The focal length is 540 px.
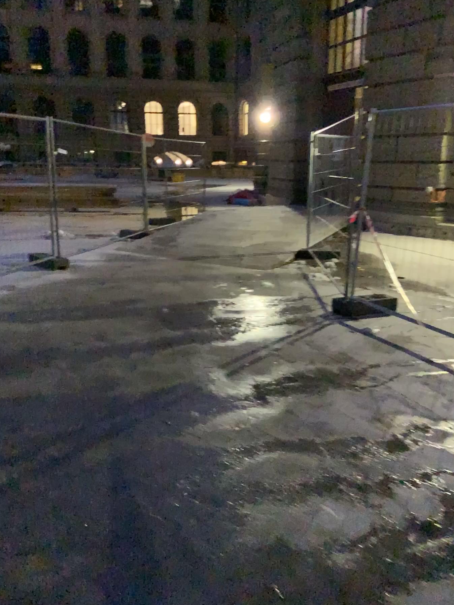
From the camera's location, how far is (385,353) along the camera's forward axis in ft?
14.0

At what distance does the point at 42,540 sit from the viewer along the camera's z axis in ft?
6.95

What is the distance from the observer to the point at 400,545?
2.16m

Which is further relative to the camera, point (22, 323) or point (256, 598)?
point (22, 323)

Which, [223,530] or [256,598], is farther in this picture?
[223,530]

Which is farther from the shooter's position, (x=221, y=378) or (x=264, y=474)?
(x=221, y=378)

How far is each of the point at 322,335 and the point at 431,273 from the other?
1.04 m

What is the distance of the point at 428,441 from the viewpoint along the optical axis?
2.96m

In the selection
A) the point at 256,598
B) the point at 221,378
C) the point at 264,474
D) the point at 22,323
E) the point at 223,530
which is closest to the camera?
the point at 256,598

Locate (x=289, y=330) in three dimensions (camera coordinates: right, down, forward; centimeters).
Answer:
(56, 25, 478)

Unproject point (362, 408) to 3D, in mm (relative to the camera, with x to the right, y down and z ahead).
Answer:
(845, 664, 3335)

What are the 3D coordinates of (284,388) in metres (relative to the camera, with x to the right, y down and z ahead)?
(0.39, 0.58, 3.61)

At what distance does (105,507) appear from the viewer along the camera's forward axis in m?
2.33

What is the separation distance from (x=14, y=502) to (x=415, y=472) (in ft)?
6.23

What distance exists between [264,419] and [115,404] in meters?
0.93

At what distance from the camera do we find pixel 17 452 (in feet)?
9.00

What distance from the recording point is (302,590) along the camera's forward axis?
1906mm

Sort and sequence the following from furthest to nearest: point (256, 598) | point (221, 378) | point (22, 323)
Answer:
point (22, 323), point (221, 378), point (256, 598)

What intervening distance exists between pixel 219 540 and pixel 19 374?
2168 millimetres

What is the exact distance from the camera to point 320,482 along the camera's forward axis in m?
2.57

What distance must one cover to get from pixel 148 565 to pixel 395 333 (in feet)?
11.2

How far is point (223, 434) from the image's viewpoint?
9.84ft

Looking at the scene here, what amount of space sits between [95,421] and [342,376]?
1.76m
